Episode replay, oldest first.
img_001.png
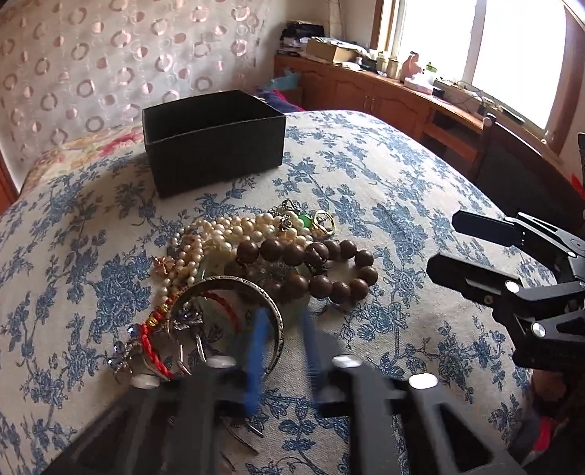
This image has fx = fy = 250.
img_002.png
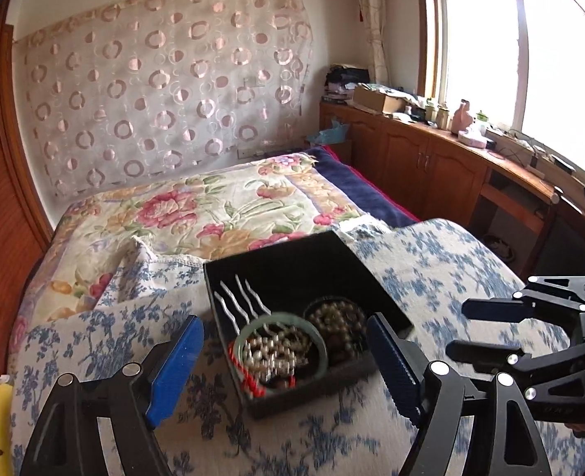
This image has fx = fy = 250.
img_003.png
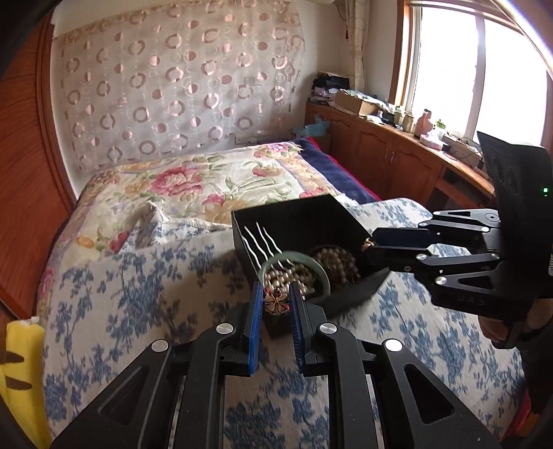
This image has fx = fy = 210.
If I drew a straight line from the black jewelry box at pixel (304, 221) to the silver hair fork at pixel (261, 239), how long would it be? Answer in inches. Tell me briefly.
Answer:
Roughly 2.4 inches.
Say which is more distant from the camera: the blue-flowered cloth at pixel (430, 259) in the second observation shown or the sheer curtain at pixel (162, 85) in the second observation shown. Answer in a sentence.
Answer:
The sheer curtain is further away.
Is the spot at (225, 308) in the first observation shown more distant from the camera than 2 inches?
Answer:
Yes
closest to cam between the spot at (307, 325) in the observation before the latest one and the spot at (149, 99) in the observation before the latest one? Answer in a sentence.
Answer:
It looks like the spot at (307, 325) in the observation before the latest one is nearer.
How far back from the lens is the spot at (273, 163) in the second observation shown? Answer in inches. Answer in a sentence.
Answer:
The spot at (273, 163) in the second observation shown sits about 50.7 inches away.
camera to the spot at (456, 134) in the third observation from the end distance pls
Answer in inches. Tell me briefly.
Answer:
Roughly 38.6 inches.
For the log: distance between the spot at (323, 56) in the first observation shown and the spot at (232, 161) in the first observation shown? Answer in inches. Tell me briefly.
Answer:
Approximately 69.7 inches.
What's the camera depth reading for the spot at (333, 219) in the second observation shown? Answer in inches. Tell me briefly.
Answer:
Approximately 34.6 inches.
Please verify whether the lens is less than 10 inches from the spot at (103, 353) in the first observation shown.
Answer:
Yes
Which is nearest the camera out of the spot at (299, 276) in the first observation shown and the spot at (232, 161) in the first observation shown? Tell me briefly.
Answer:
The spot at (299, 276) in the first observation shown.
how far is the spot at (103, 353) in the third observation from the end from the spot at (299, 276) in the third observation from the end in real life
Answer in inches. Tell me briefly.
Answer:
Roughly 5.1 inches.
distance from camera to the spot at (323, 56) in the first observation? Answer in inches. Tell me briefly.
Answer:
Depth: 57.0 inches.
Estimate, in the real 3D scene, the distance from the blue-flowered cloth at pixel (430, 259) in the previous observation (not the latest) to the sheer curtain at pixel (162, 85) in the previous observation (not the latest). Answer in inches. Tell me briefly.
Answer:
Somewhere around 74.8 inches.
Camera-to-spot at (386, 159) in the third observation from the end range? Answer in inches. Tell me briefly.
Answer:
Estimated at 11.6 inches.
